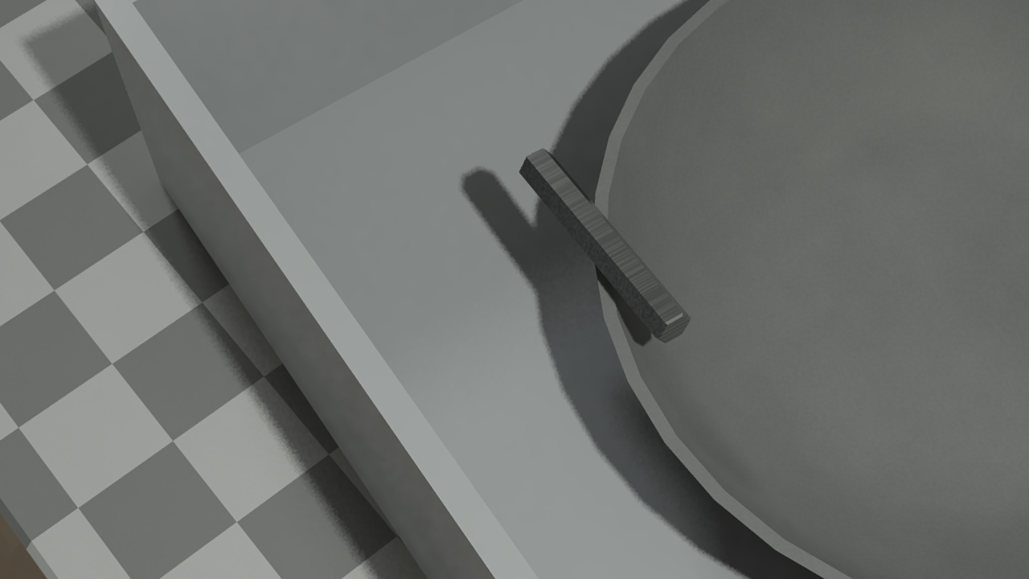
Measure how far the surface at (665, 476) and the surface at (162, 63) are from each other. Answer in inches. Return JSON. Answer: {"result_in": 5.8}
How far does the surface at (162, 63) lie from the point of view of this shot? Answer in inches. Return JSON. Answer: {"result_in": 14.1}
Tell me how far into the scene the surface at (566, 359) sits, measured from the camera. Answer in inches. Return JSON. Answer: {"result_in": 15.9}
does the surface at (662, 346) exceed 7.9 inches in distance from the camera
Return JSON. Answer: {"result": true}
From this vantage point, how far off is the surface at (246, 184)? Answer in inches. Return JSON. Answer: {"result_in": 13.5}
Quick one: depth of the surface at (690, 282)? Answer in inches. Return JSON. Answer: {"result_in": 15.6}
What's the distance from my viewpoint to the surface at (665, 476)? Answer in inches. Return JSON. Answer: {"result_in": 15.3}
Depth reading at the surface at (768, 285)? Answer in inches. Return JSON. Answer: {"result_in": 16.0}
